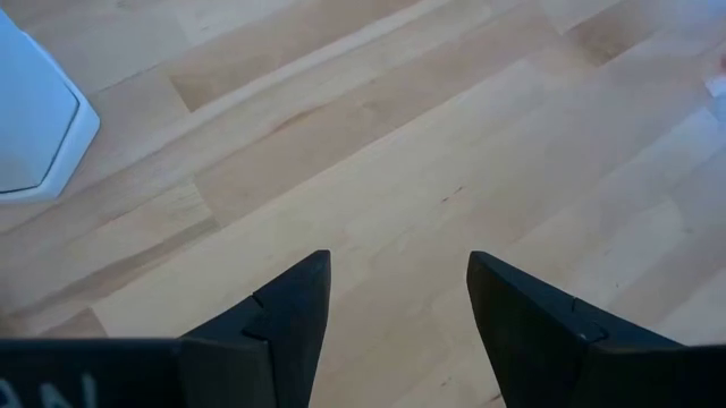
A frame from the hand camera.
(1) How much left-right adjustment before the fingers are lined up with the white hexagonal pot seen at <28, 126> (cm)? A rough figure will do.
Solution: left by 22
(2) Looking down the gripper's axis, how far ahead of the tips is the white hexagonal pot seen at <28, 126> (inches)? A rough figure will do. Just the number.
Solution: 5
